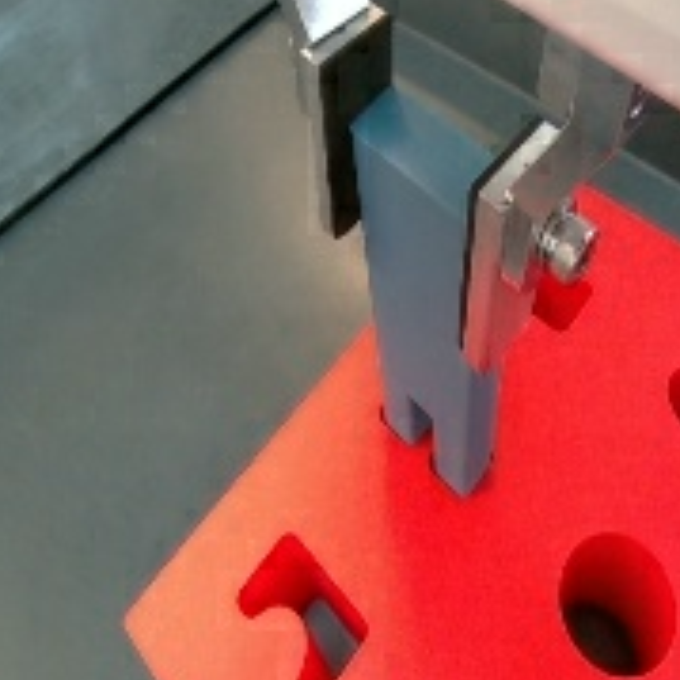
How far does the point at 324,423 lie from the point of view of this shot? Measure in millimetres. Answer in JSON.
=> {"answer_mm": 226}
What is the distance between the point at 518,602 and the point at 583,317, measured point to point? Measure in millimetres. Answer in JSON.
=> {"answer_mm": 92}
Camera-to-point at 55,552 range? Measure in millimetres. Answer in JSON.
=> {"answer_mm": 277}
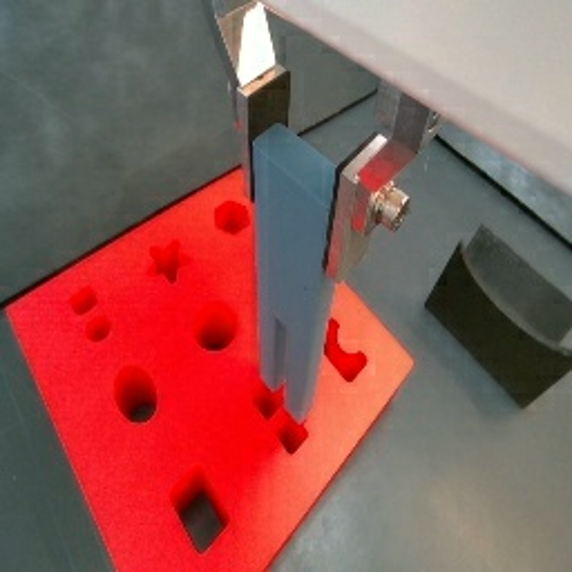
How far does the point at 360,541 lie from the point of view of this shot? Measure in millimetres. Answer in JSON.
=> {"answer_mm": 261}
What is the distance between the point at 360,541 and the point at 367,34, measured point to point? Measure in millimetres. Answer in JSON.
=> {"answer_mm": 265}
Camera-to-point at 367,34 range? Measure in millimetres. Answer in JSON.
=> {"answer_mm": 73}
